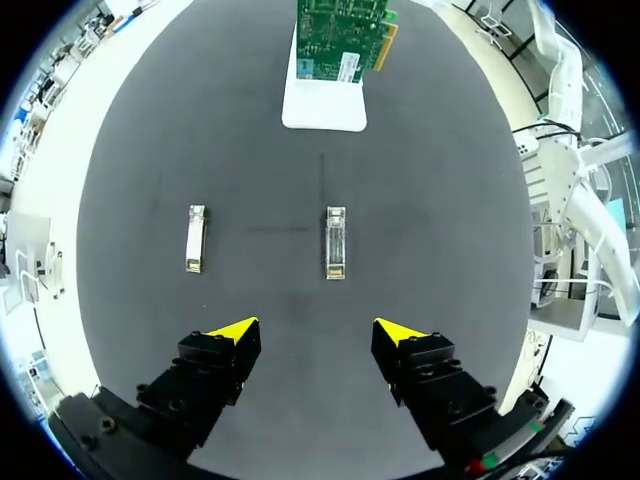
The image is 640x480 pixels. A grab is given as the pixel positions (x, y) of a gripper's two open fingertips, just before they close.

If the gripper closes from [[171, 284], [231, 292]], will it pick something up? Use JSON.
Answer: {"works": false, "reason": "misses"}

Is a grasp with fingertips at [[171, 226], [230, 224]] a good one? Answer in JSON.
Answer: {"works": true}

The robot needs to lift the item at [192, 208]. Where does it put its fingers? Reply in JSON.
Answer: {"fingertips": [[180, 237], [215, 240]]}

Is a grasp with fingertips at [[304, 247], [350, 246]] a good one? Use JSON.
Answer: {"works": false, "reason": "slips"}

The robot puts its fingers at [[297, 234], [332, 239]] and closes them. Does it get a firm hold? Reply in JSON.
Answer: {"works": false, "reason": "slips"}

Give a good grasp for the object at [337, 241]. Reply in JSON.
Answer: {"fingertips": [[312, 226], [357, 227]]}

